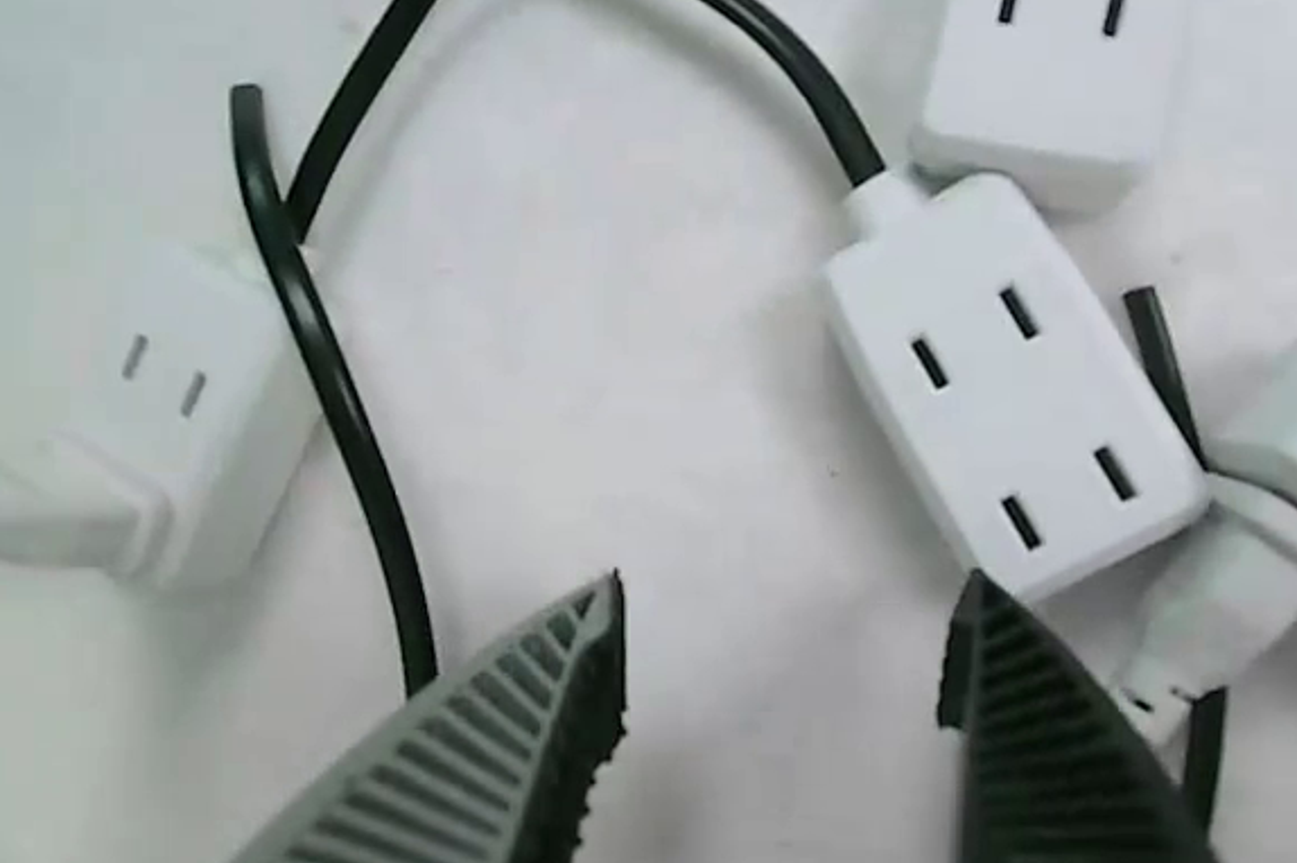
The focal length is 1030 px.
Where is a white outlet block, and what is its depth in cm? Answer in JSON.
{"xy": [1011, 412], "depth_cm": 13.4}
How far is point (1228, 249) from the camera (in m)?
0.147
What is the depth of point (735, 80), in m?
0.167
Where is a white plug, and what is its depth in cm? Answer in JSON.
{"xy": [1273, 536], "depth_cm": 12.1}
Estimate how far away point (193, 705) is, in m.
0.185
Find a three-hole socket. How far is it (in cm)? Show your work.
Position in the image: (1063, 30)
Opposite edges: (947, 2), (1172, 58)
Apparent span = sqrt((1172 - 947)^2 + (58 - 2)^2) = 232 px
Actual span: about 2.9 cm
Distance = focal length * actual span / apparent span = 1030 * 2.9 / 232 = 12.9 cm
